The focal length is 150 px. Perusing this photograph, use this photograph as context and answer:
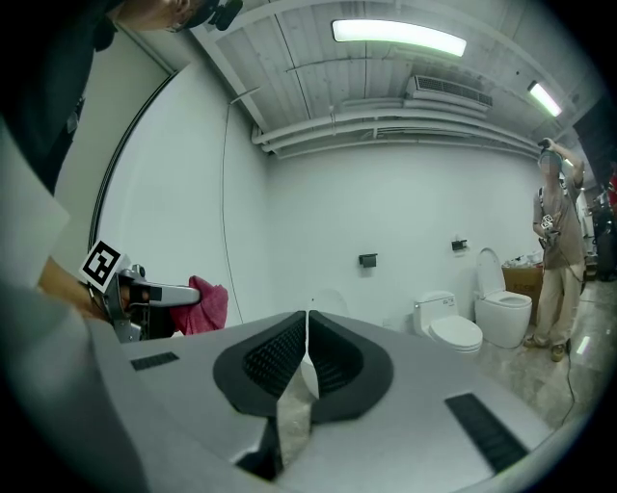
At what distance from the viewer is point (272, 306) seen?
1608 mm

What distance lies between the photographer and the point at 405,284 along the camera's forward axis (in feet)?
4.443

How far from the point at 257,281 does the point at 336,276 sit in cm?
83.1

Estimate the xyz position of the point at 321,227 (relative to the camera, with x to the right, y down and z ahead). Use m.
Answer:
(0.143, -0.194, 1.643)

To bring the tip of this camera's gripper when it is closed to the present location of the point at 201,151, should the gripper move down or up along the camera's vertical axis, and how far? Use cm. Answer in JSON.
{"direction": "up", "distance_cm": 73.1}

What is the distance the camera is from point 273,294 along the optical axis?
5.487 ft

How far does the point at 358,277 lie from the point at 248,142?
2.000 metres

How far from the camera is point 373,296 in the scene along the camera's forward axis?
1.420 meters

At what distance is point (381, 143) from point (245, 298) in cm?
241.2

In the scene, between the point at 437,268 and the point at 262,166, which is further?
the point at 262,166

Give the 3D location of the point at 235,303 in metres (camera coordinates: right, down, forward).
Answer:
(-0.584, 0.473, 1.045)

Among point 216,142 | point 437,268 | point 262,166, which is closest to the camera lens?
point 216,142

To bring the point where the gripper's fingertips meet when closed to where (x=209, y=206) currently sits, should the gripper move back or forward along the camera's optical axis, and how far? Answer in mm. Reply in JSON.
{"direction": "forward", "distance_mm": 806}

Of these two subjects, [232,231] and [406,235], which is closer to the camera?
[232,231]

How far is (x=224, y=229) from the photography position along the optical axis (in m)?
1.043

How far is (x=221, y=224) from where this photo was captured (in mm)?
1019

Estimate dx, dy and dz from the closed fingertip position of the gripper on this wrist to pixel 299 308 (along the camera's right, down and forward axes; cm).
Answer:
(-10.3, 68.3, 148.4)

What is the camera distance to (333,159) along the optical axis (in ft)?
5.657

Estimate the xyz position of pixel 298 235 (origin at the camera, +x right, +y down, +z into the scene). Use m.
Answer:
(-0.124, -0.109, 1.698)

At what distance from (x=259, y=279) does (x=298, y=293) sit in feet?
1.523

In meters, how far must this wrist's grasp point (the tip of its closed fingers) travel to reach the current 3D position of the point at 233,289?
1.162

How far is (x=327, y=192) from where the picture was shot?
1.681 meters

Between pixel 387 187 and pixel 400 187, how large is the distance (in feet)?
0.547

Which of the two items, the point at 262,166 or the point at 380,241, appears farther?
the point at 262,166

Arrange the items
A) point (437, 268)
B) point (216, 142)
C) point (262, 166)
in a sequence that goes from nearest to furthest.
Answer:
point (216, 142)
point (437, 268)
point (262, 166)

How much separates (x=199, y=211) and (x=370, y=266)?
152.9 cm

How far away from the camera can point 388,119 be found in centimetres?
125.8
